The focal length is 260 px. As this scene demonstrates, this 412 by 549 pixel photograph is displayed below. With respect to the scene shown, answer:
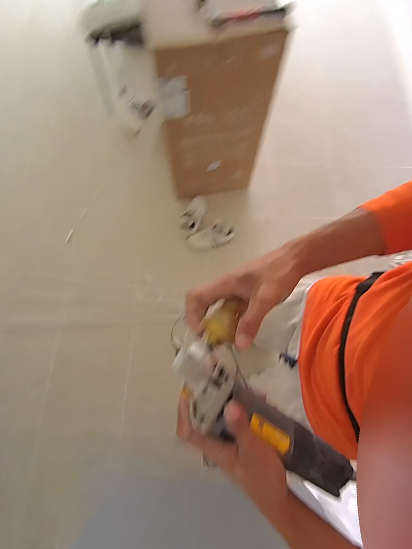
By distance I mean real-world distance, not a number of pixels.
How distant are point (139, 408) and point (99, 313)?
604 mm

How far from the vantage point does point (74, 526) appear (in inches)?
50.69

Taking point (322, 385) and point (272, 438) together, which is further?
point (322, 385)

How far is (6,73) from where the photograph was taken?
69.29 inches

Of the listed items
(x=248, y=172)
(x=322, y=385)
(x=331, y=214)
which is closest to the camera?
(x=322, y=385)

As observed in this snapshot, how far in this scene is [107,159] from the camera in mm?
1827

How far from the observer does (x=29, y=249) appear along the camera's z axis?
155.7cm

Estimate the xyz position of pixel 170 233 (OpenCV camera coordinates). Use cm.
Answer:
(-22.4, -25.4, 164.1)

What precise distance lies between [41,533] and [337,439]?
1563mm

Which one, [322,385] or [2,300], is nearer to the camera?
[322,385]

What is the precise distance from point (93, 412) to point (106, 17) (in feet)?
7.571

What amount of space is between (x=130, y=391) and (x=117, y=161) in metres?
1.499

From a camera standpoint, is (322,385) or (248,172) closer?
(322,385)

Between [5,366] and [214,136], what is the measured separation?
1.693 m

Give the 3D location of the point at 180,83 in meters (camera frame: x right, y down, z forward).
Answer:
(-0.100, -0.740, 1.020)

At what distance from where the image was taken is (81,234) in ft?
5.545

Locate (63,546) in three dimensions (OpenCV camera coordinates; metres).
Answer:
(-0.664, 1.267, 1.226)

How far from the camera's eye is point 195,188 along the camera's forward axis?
1675 millimetres

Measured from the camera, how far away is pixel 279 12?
0.933 metres

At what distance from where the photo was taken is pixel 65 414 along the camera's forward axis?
1.515 metres

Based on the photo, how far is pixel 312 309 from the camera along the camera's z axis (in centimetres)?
53.5

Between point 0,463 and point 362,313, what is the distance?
1.843 m

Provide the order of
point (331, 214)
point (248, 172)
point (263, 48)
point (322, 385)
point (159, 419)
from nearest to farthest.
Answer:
point (322, 385) → point (263, 48) → point (159, 419) → point (248, 172) → point (331, 214)
